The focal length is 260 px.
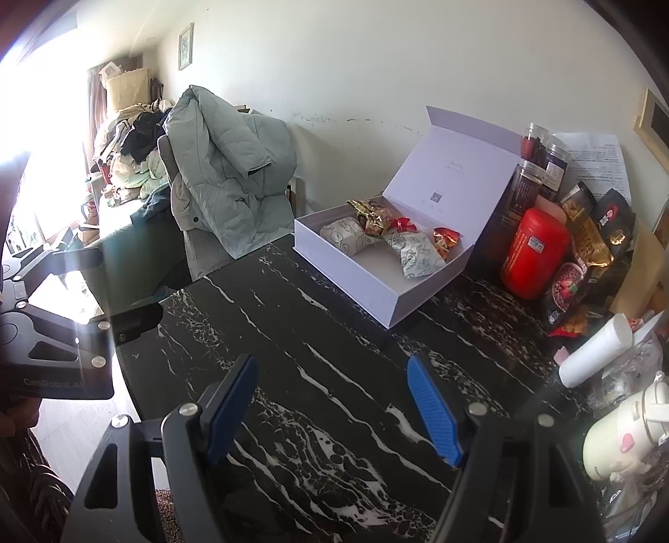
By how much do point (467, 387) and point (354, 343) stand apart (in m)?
0.154

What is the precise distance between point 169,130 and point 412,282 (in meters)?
0.866

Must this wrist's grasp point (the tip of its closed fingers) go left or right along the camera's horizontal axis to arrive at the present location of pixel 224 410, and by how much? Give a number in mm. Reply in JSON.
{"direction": "left", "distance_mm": 38}

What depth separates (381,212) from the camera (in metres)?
0.412

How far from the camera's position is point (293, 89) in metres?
0.771

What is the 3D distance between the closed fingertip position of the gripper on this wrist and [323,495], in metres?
0.158

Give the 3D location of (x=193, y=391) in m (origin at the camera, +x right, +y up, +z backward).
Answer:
(-0.155, -0.114, -0.242)

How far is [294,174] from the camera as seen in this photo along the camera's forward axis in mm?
1007

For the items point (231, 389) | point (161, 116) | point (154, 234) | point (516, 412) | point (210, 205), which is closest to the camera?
point (231, 389)

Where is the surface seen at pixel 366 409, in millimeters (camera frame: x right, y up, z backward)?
(36, -126, -248)

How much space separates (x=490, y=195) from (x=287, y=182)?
2.588ft

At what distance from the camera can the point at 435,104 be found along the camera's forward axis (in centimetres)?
50.4

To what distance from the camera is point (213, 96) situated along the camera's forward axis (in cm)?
65.7

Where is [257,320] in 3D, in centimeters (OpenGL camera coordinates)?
(-9.8, -4.2, -32.7)

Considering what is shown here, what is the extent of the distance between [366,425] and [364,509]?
0.294ft

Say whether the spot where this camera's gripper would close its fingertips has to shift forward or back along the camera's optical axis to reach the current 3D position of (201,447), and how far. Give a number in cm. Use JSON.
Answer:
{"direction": "back", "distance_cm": 6.9}

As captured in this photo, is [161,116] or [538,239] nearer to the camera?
[538,239]

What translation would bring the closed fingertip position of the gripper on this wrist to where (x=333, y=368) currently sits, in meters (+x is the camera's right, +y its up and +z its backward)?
(0.000, -0.053, -0.154)

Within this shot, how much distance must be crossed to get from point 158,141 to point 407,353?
90.8 centimetres

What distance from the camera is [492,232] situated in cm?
42.9

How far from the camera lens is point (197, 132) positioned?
63.7 cm

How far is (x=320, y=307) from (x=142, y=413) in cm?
27.2

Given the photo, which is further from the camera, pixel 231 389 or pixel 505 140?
pixel 505 140

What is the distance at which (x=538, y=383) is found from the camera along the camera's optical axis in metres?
0.261

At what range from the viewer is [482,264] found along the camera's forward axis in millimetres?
464

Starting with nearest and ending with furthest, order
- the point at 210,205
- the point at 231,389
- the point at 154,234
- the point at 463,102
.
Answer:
the point at 231,389 < the point at 463,102 < the point at 210,205 < the point at 154,234
